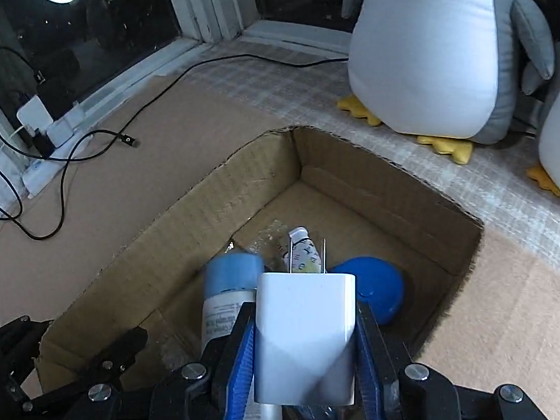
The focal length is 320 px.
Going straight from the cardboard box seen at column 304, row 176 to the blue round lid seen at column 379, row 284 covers 120 mm.
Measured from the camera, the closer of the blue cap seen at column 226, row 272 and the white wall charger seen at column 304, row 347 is the white wall charger.
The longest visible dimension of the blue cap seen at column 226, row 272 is 41 mm.
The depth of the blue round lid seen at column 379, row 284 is 195 mm.
